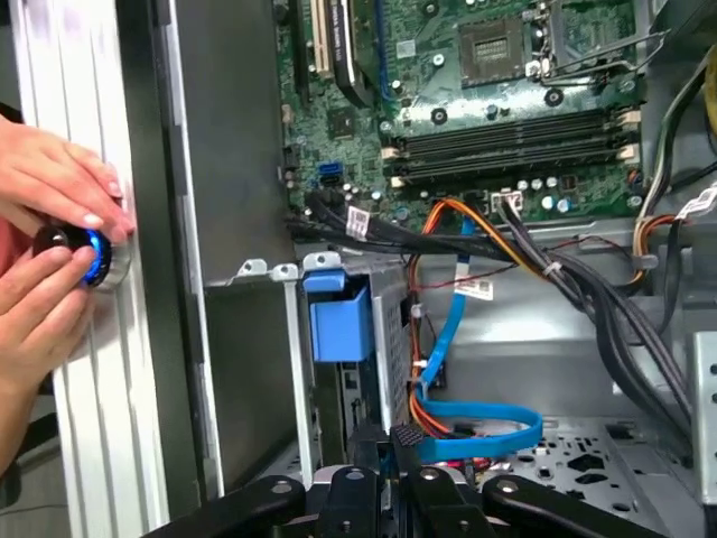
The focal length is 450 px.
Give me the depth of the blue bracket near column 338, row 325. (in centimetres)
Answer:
About 19.4 centimeters from the camera.
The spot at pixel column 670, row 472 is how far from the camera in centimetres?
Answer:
Its depth is about 25.2 centimeters.
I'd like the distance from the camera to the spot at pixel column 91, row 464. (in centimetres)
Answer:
Its depth is about 45.0 centimeters.
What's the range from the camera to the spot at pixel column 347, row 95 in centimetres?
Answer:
Roughly 27.8 centimeters.
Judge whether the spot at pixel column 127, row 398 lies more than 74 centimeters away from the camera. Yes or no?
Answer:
No.
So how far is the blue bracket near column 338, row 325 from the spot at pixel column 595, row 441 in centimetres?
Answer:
It comes to 21.8 centimeters.
